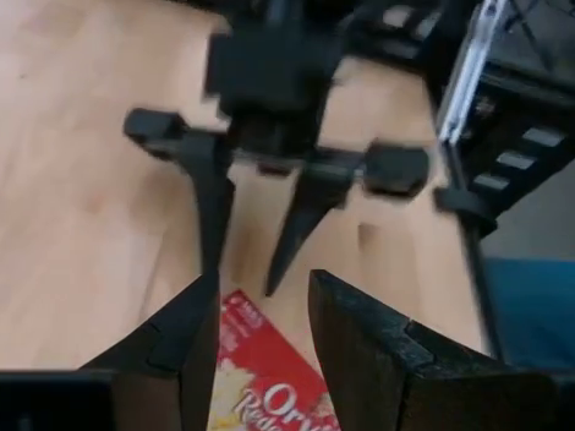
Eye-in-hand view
Input: The red Orville packet: nearer than 91 mm to the end effector's fingertips? Write 1 for yes and 0 for no.
Output: 0
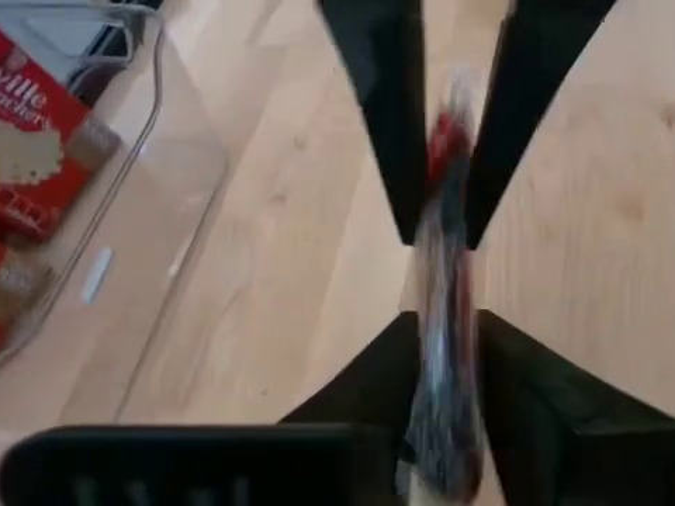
Input: The popcorn bag at (31,141): nearer than 210 mm to the end effector's fingertips? Write 1 for yes and 0 for no.
Output: 0
